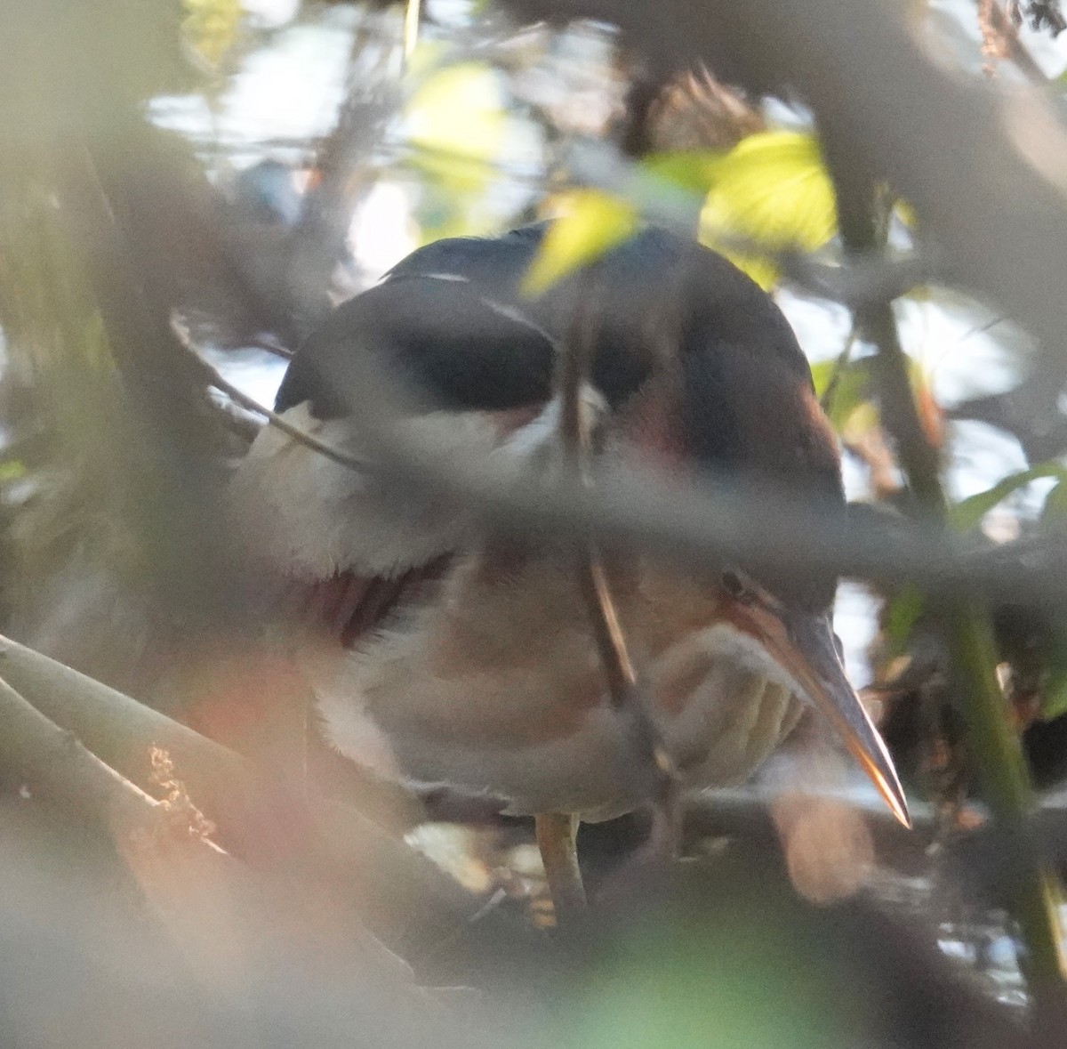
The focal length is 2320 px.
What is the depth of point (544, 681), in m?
0.45
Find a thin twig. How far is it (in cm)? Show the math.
Position in the image: (602, 590)
Endpoints: (593, 278), (661, 855)
Span in pixels = √((661 − 593)² + (855 − 278)²) = 581 px
True span ≈ 7.7 cm
Depth = focal length × true span ÷ span in pixels = 2320 × 7.7 ÷ 581 = 30.7 cm
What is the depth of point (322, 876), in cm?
36.2
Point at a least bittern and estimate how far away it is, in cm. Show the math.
Position in the image: (512, 605)
Endpoints: (416, 252), (683, 786)
Span in pixels = √((683 − 416)² + (786 − 252)²) = 597 px
True span ≈ 11.3 cm
Depth = focal length × true span ÷ span in pixels = 2320 × 11.3 ÷ 597 = 43.9 cm
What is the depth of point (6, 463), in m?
0.36
